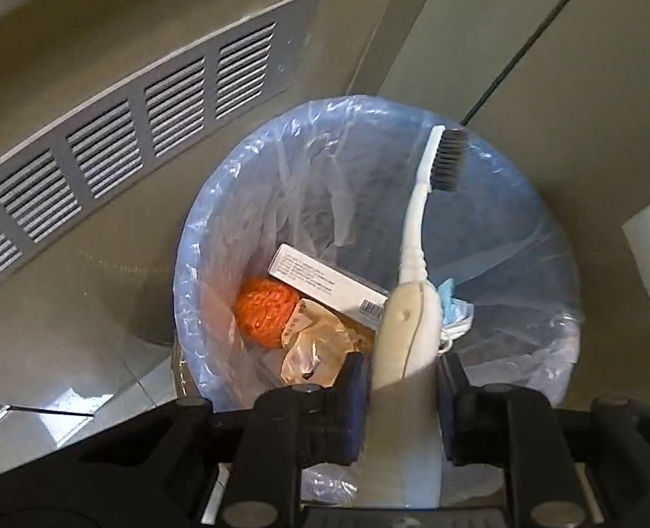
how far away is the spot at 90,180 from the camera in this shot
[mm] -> Around 202 millimetres.
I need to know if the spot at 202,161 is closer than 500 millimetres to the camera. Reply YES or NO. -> YES
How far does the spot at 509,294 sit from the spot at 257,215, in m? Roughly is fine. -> approx 0.18 metres
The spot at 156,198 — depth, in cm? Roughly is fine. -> 26 centimetres, roughly.
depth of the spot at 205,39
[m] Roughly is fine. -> Approximately 0.18 metres.
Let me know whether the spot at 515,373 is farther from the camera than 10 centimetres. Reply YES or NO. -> YES
